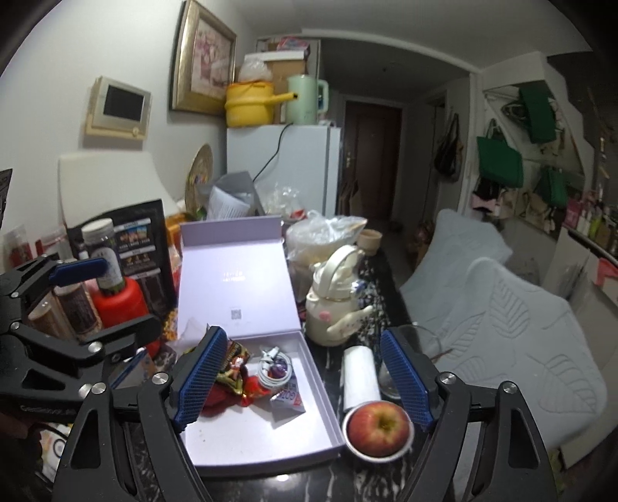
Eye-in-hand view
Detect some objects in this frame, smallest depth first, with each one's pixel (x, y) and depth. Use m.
red apple: [381, 429], 0.223 m
clear glass cup: [433, 345], 0.317 m
white paper roll: [361, 386], 0.336 m
white coiled cable: [267, 360], 0.340 m
black package pouch: [140, 229], 0.384 m
cream kettle: [334, 314], 0.397 m
white lidded box: [235, 278], 0.454 m
clear plastic bag: [312, 240], 0.498 m
clear plastic bag: [252, 69], 0.716 m
clear plastic bag: [286, 202], 0.763 m
gray covered chair: [433, 290], 0.770 m
yellow pot: [252, 104], 0.820 m
white refrigerator: [307, 161], 0.960 m

